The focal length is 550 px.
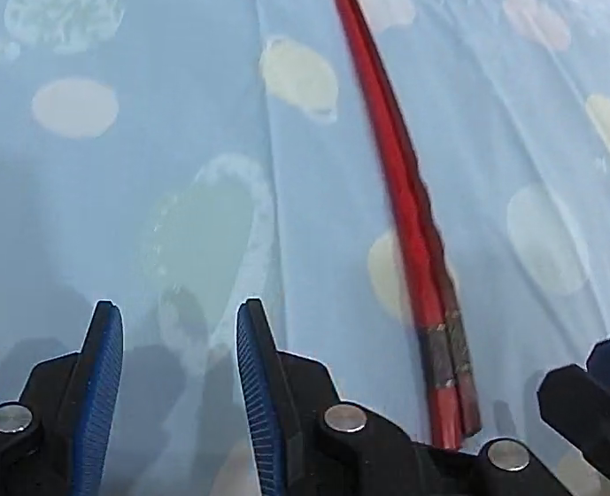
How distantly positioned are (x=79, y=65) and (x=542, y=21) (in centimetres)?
26.6

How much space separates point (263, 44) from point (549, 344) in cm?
16.0

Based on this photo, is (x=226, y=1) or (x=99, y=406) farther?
(x=226, y=1)

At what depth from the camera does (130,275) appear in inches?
5.86

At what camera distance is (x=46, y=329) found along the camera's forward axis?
5.26 inches

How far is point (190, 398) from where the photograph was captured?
139 millimetres

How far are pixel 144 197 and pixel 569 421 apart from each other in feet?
0.474

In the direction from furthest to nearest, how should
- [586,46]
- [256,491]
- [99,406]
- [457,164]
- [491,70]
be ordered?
[586,46] > [491,70] > [457,164] > [256,491] > [99,406]

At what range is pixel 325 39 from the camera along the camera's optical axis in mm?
222

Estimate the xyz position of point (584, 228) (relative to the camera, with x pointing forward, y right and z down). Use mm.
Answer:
(217, 124, -4)

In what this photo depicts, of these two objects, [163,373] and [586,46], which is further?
[586,46]

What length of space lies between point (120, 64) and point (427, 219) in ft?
0.406

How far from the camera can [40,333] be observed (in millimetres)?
132

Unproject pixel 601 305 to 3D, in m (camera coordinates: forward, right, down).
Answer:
(0.200, 0.123, 0.027)

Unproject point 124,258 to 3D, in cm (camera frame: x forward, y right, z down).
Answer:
(15.0, -5.1, 0.3)

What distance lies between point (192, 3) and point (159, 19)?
0.063ft

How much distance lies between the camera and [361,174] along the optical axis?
0.192 meters

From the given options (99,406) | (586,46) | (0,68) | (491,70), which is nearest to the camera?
(99,406)

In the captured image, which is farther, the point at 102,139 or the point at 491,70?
the point at 491,70

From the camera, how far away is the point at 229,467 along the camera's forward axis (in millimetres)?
134

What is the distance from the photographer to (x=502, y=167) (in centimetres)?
21.7

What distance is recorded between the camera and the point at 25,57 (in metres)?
0.172

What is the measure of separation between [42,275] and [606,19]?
0.392 metres
